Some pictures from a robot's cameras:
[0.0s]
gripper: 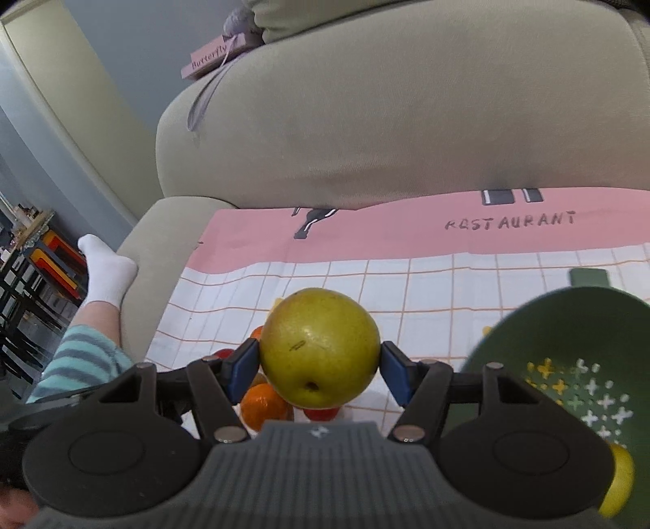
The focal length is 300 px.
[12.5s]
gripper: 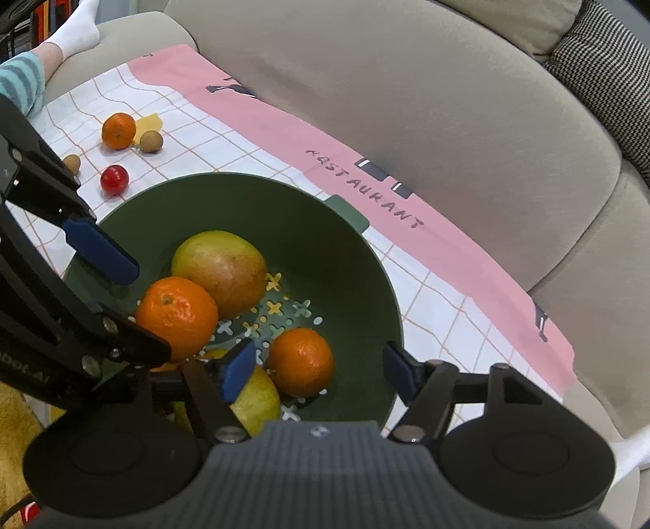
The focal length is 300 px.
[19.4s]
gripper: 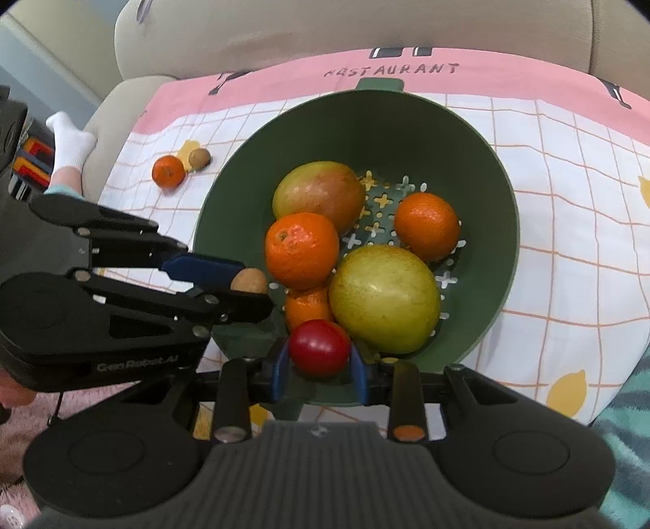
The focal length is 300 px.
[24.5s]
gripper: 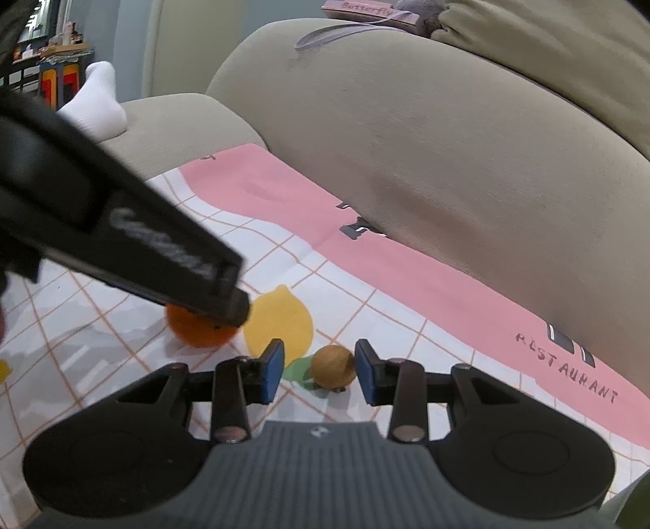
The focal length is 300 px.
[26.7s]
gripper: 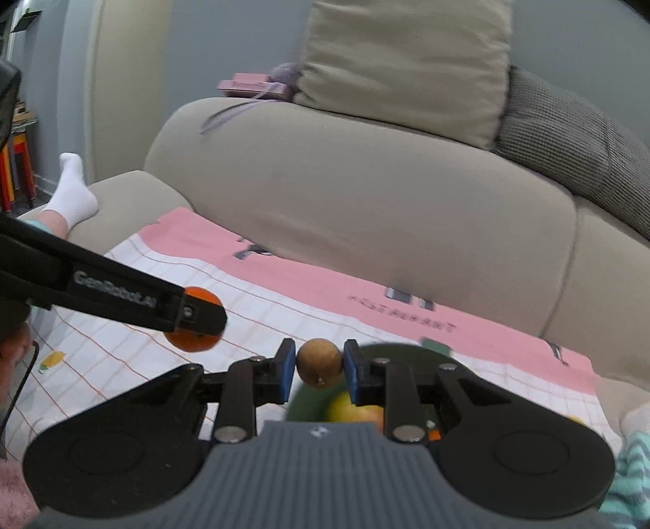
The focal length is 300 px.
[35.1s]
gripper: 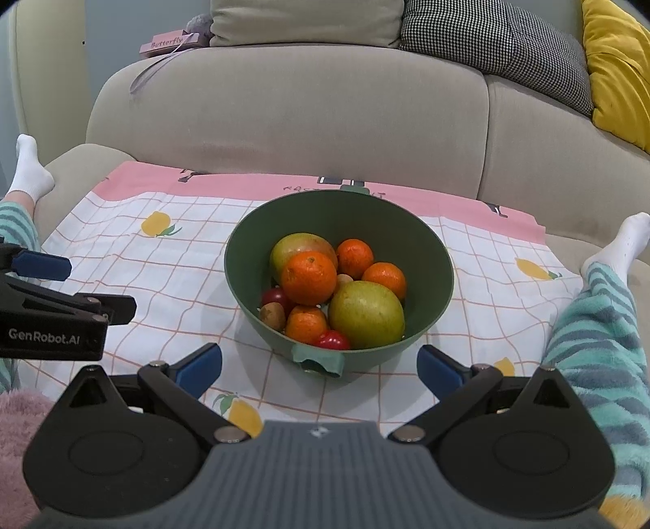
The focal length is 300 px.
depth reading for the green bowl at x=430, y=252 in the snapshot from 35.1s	0.276 m
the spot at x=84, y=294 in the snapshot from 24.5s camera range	0.186 m
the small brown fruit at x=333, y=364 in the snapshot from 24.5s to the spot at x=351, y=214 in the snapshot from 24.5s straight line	0.237 m
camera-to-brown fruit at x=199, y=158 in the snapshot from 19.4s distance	0.327 m
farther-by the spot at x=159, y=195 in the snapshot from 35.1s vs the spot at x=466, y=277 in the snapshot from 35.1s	0.110 m
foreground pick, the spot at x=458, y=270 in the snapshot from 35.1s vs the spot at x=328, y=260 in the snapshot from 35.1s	the spot at x=328, y=260 in the snapshot from 35.1s
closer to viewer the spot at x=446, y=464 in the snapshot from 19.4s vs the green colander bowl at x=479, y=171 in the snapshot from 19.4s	the spot at x=446, y=464 in the snapshot from 19.4s
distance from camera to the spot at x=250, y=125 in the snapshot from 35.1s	0.527 m
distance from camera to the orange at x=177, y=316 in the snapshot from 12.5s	0.138 m
